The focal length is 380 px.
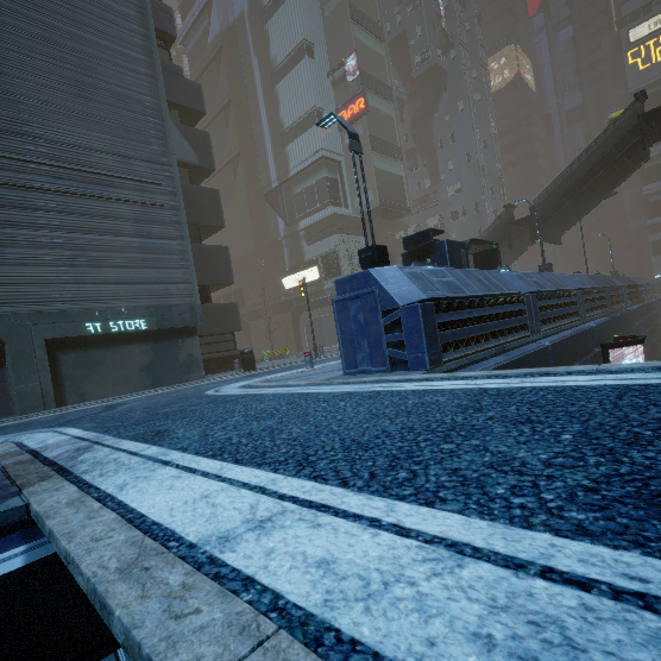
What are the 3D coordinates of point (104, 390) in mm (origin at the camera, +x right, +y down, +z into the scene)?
(-7692, 2059, 12512)

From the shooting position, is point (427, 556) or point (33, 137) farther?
point (33, 137)

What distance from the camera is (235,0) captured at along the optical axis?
41.5 meters

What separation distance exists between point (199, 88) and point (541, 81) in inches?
3026

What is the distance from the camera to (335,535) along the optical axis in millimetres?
1502

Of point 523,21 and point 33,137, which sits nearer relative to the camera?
point 33,137

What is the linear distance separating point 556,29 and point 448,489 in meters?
99.3

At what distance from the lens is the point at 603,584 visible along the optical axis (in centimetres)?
104

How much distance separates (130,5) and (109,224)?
8.87 m

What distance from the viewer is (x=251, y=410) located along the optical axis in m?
5.15

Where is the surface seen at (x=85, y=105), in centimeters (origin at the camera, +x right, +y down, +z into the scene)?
(-848, -772, 1324)

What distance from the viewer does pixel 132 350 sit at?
13368 mm

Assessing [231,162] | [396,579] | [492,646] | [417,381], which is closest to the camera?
[492,646]

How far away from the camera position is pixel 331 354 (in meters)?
19.3

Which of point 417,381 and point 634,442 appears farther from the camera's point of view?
point 417,381

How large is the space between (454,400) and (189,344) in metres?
13.1

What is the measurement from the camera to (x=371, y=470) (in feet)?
7.18

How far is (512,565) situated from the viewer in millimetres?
1174

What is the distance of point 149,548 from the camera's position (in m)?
1.56

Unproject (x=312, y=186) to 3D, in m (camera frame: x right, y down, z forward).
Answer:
(-1.84, -13.74, 37.28)

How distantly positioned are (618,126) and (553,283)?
519 inches

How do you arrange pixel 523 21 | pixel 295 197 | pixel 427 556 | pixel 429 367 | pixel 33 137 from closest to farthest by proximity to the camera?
pixel 427 556 < pixel 429 367 < pixel 33 137 < pixel 295 197 < pixel 523 21

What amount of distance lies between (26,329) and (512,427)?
13.4m
